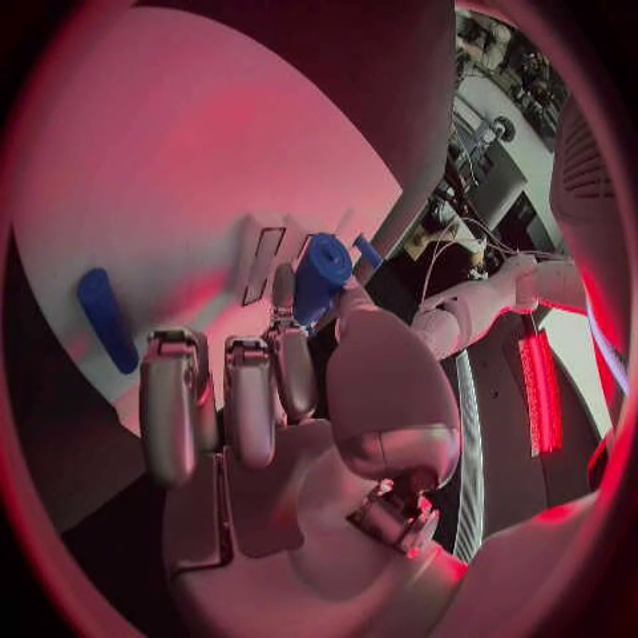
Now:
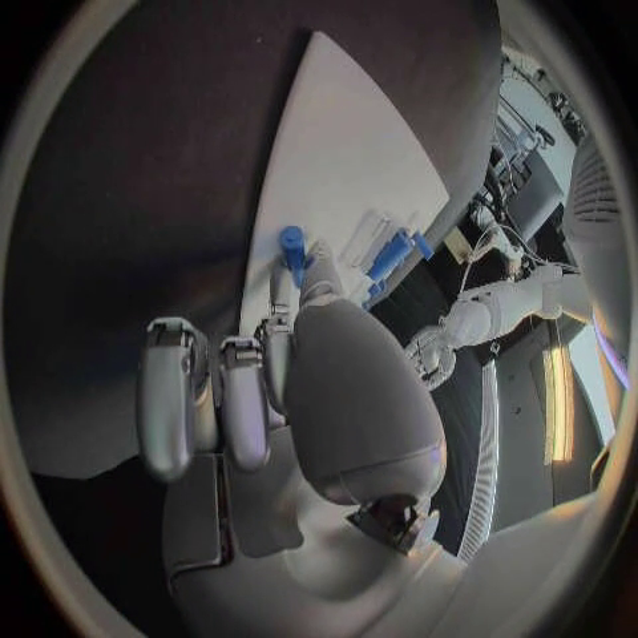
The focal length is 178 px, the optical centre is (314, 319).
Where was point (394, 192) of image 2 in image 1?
[290, 180]
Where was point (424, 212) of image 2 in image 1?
[367, 208]
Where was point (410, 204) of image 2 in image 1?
[335, 197]
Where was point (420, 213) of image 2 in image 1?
[357, 212]
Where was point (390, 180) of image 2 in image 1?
[269, 159]
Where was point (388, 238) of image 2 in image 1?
[295, 253]
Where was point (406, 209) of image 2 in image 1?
[330, 206]
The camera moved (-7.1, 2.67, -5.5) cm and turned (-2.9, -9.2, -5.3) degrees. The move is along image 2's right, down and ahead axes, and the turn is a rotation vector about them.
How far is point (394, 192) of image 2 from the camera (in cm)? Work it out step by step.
Match in image 1: (290, 180)
Lens distortion: too large to triangulate
Estimated depth ≈ 14.8 cm
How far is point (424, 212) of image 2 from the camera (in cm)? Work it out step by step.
Match in image 1: (367, 208)
Lens distortion: too large to triangulate
Estimated depth ≈ 23.8 cm
